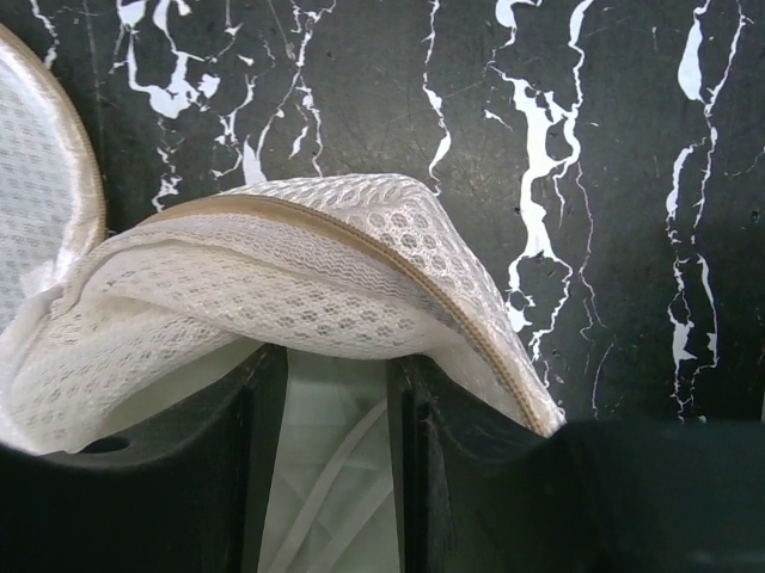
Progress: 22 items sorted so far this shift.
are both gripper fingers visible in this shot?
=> Yes, both are visible.
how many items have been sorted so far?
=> 22 items
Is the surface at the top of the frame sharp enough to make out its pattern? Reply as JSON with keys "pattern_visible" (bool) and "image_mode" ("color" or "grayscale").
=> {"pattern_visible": true, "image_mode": "color"}
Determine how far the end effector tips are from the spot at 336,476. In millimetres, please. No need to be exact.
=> Close to 60 mm.
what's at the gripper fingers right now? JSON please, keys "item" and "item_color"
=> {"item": "mesh fabric item with a zipper-like edge", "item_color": "off-white"}
